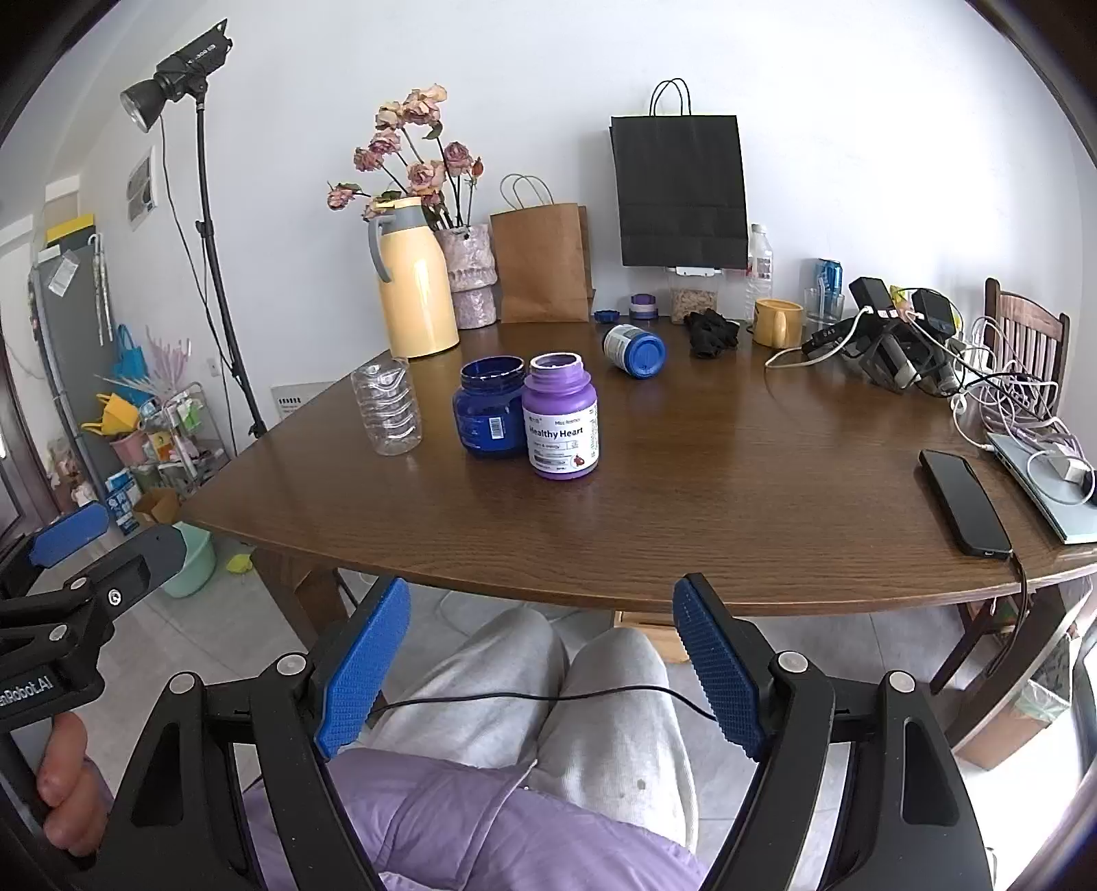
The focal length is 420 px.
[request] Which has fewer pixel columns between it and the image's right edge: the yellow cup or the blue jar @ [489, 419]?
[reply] the yellow cup
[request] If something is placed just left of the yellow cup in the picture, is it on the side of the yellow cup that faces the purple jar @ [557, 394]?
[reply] yes
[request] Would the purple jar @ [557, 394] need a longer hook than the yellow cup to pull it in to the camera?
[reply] no
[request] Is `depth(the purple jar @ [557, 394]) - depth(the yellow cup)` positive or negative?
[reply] negative
